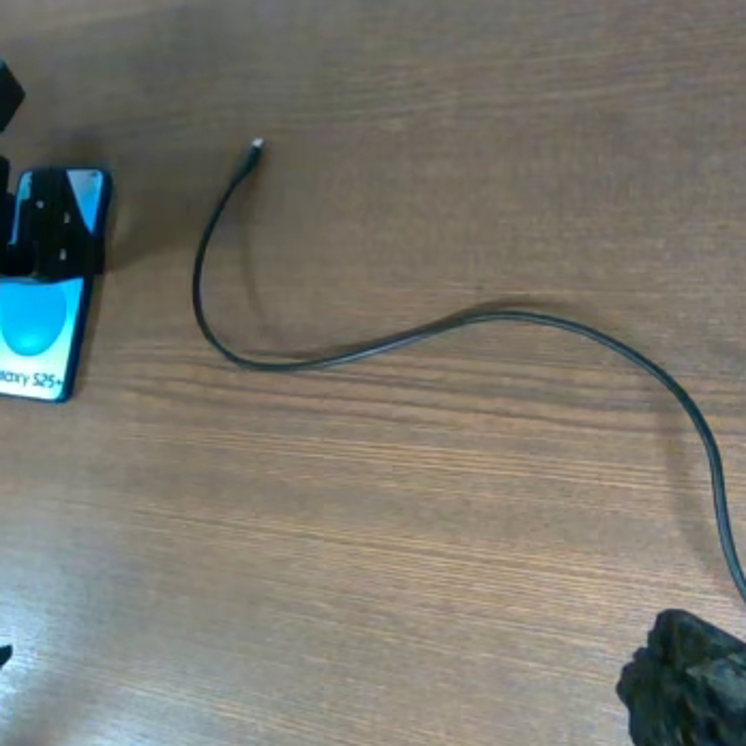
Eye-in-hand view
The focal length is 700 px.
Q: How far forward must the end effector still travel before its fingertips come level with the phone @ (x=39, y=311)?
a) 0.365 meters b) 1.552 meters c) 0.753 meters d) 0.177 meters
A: a)
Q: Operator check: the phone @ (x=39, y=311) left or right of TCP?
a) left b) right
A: a)
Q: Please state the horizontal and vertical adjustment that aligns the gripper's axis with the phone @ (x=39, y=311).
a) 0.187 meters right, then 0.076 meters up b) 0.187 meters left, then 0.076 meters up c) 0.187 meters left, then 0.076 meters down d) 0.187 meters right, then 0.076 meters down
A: c)
